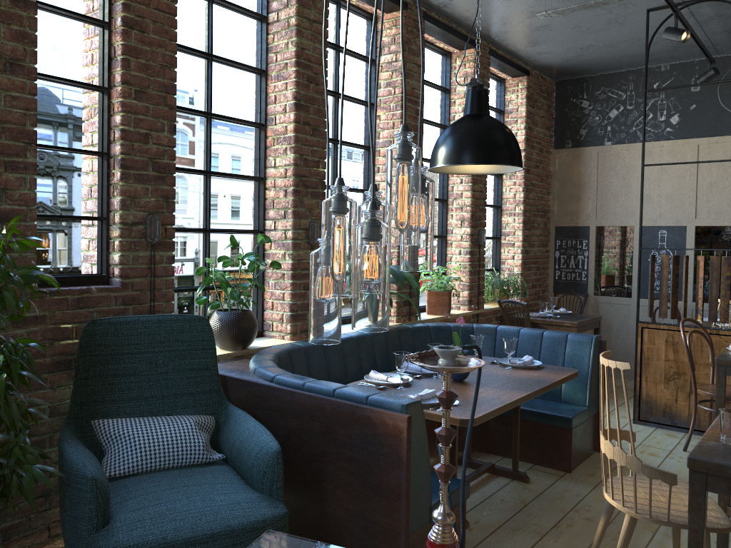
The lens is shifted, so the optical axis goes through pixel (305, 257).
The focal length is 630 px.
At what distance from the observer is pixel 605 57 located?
20.7 ft

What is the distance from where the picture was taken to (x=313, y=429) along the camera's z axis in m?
2.69

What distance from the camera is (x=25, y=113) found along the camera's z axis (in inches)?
103

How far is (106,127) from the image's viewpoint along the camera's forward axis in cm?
302

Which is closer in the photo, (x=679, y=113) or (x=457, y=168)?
(x=457, y=168)

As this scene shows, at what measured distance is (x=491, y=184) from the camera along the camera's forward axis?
22.0 ft

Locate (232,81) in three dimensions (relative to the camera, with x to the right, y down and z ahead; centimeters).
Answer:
(-45, -108, 385)

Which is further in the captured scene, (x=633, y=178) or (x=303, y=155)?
(x=633, y=178)

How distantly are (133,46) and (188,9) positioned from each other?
74 centimetres

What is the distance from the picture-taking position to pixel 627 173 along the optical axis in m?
6.72

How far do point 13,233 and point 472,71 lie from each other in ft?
14.5

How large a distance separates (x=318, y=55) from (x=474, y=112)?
1.12 meters

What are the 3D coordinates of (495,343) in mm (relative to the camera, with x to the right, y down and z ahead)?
(1410, 639, 4681)

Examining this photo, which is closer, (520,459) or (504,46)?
(520,459)

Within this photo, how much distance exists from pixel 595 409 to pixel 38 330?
3588 millimetres

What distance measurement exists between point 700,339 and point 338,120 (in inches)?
127

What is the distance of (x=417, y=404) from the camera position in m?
2.49

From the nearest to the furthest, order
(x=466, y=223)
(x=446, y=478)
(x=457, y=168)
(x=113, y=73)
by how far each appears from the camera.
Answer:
(x=446, y=478) → (x=113, y=73) → (x=457, y=168) → (x=466, y=223)

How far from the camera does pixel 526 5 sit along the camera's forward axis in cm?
495

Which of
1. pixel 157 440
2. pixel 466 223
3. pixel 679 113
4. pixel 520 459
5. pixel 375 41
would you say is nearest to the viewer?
pixel 157 440

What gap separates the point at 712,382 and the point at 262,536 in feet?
13.2

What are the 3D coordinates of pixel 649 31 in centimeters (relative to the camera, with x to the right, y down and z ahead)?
(301, -199, 551)

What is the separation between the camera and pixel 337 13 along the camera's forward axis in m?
4.61
